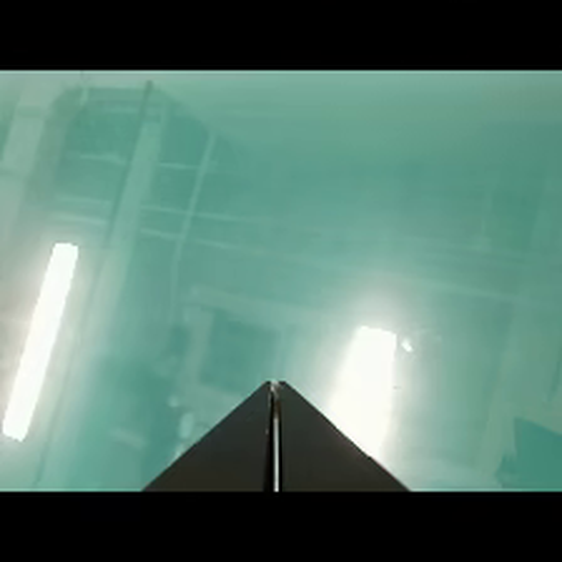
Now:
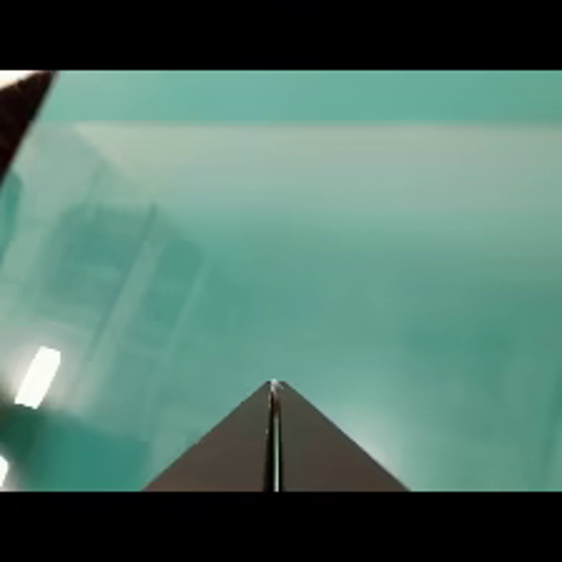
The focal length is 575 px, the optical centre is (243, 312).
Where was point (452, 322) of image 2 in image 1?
[452, 132]
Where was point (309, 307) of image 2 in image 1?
[279, 140]
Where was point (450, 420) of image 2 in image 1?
[452, 253]
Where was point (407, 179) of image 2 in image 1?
out of view
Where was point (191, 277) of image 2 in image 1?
[143, 124]
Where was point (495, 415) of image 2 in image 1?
[507, 240]
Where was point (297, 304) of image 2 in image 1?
[265, 139]
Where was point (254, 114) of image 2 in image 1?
out of view
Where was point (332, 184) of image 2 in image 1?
out of view
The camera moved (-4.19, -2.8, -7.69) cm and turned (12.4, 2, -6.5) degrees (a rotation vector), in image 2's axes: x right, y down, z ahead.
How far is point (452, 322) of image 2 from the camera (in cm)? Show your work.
Match in image 1: (452, 132)
Lens distortion: small
With the camera's turn undone = (452, 132) rotated by (-12.4, -2, 6.5) degrees = (433, 285)
Shift in y = 285 - 322 = -37 px
Pixels from centre = 285 - 312 = -27 px
Depth = (focal length * move down - pixels from centre * move ahead) / shift = (575 * (-2.8) - (-27) * (-7.69)) / (-37) = (-1610 - 207.63) / (-37) = -1817.63 / (-37) = 49.1 cm
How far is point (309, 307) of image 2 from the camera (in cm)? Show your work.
Match in image 1: (279, 140)
Lens distortion: small
With the camera's turn undone = (279, 140) rotated by (-12.4, -2, 6.5) degrees = (269, 273)
Shift in x = 269 - 309 = -40 px
Pixels from centre = 269 - 243 = 26 px
Depth = (focal length * move right - pixels from centre * move ahead) / shift = (575 * (-4.19) - 26 * (-7.69)) / (-40) = (-2409.25 - (-199.94)) / (-40) = -2209.31 / (-40) = 55.2 cm
